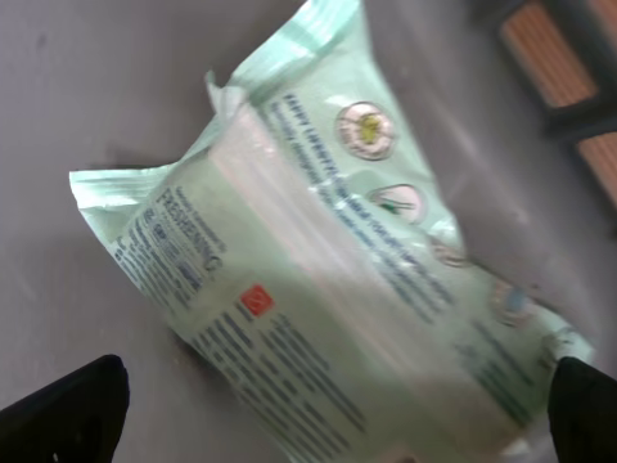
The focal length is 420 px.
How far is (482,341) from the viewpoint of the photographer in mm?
83

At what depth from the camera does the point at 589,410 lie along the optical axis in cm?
7.5

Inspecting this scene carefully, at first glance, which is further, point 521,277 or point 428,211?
point 521,277

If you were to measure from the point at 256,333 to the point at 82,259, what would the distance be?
62 mm

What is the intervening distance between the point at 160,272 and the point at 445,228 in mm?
60

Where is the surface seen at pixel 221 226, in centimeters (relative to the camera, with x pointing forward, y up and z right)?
(8.2, 0.1, -1.7)

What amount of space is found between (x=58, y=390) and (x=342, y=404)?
0.053 meters

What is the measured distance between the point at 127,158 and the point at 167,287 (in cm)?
4.5

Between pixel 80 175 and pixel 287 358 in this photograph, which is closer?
pixel 287 358

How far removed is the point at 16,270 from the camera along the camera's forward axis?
118 millimetres

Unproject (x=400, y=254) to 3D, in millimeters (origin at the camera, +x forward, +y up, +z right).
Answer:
(79, -4, 18)

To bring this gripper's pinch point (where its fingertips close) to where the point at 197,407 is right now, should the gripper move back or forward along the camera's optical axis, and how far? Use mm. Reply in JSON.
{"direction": "forward", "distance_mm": 26}

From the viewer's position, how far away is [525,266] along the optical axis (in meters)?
0.117

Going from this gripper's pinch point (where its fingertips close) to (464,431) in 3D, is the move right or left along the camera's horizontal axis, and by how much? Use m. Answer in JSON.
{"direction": "right", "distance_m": 0.028}

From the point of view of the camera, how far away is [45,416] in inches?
2.87

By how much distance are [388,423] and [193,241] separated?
54mm

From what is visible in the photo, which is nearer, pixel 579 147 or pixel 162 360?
pixel 579 147

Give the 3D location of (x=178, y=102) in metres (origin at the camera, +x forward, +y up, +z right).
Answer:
(0.115, 0.035, -0.035)

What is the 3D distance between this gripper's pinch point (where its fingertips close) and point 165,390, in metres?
0.053

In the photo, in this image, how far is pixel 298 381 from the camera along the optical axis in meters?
0.085

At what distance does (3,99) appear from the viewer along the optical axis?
114mm

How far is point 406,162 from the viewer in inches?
3.10

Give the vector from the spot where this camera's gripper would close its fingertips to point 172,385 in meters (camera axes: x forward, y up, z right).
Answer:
(0.025, -0.009, -0.043)

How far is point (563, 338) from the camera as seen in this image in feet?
0.287
